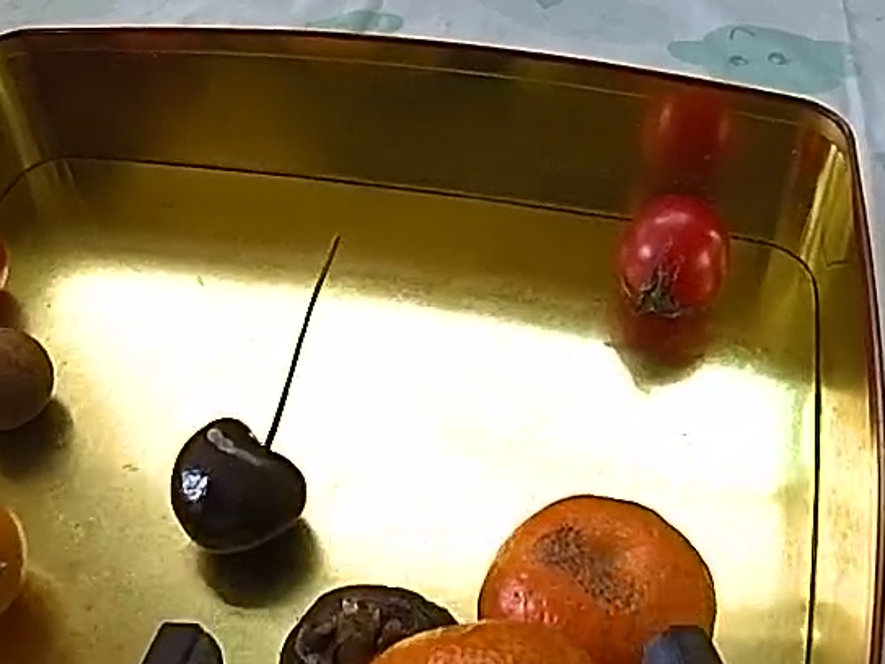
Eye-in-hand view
1. where is the dark cherry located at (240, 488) relative to the camera? answer as x, y, z in inches, using x forward, y left, z up.
(7.6, 1.5, -0.7)
